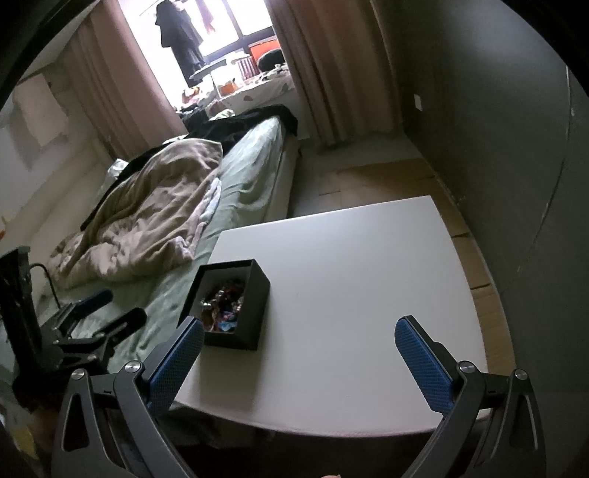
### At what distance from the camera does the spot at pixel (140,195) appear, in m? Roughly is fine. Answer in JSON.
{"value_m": 0.71}

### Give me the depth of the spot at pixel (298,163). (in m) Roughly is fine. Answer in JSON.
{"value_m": 1.63}

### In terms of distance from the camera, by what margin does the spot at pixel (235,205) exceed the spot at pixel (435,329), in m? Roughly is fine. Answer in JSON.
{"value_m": 0.42}

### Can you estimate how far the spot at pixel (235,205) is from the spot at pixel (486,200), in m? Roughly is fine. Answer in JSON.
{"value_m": 0.85}

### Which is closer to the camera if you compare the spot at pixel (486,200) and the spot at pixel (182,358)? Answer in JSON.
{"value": "spot at pixel (182,358)"}

